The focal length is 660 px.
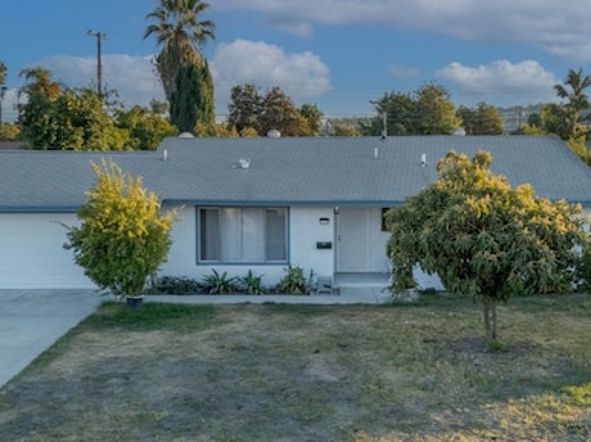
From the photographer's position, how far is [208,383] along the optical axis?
29.5ft

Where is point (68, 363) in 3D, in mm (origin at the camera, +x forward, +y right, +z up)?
(9934, -3409, -2135)

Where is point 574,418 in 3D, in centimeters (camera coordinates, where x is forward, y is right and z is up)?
(756, 322, -227)

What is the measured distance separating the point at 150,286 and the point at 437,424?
9.19 metres

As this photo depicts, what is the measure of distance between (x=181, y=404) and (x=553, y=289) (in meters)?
5.59

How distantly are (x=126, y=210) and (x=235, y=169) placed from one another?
474cm

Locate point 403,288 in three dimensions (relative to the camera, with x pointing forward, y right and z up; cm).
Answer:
(1033, 170, -106)

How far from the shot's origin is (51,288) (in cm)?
1570

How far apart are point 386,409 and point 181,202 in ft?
28.1

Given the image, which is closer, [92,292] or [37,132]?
[92,292]

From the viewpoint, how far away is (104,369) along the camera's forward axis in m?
9.65

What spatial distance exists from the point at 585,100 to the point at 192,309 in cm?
4506

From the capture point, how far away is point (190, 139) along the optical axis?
19.8 m

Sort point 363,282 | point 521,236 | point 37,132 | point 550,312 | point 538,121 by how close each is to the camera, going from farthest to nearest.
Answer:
point 538,121
point 37,132
point 363,282
point 550,312
point 521,236

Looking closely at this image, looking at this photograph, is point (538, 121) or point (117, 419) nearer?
point (117, 419)

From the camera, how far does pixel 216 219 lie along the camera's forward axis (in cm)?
1559

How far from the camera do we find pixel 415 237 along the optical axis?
9750mm

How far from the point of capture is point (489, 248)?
9.29 metres

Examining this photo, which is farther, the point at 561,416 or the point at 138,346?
the point at 138,346

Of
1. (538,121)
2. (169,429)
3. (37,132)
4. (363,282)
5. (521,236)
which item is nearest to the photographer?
(169,429)

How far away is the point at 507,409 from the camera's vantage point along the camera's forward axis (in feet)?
25.9

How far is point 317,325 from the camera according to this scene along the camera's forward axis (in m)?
12.2

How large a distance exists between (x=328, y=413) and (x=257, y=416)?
32.8 inches
